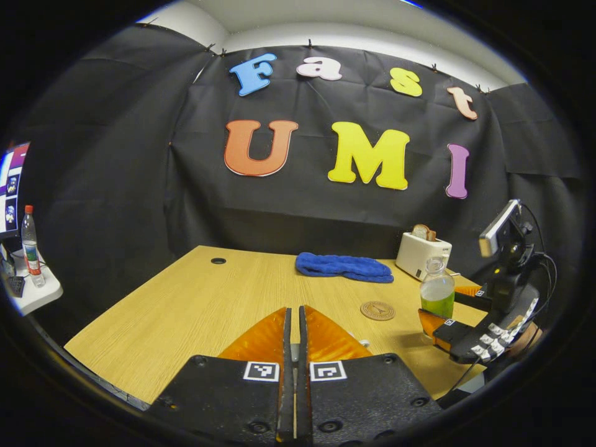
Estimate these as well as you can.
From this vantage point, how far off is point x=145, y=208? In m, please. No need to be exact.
Around 0.63 m.
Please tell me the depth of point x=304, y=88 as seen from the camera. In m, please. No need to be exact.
Estimated at 0.72 m.
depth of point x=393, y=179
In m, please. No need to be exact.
0.73 m, roughly.
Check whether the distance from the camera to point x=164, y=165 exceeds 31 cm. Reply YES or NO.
YES
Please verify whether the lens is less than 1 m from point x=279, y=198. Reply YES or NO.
YES
